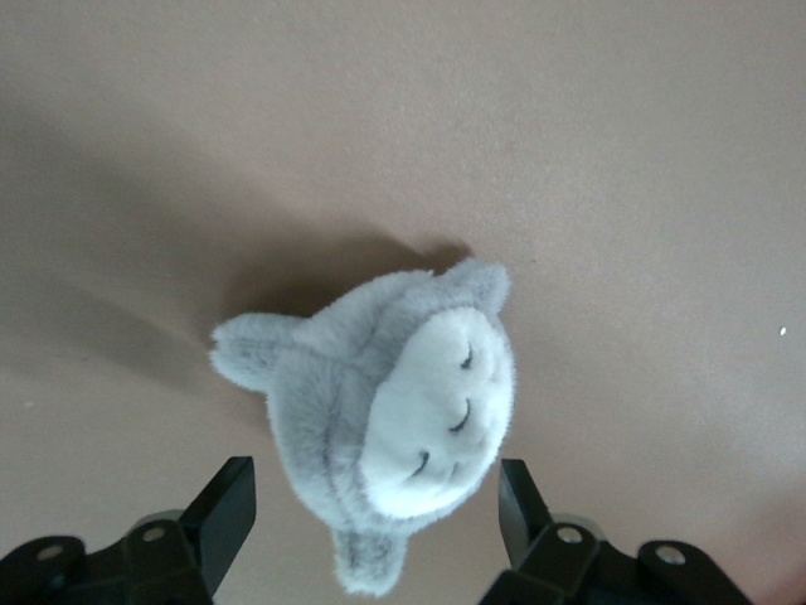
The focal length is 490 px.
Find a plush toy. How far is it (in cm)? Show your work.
Location: (391, 387)
Edges: (285, 469), (506, 339)
Size in pixels = √((506 - 285)² + (469 - 339)²) = 256 px
True size ≈ 8.7 cm
Distance from the camera = focal length × true size / size in pixels = 490 × 8.7 / 256 = 16.7 cm
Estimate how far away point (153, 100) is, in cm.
14.9
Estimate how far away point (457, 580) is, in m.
0.276
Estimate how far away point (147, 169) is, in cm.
15.7
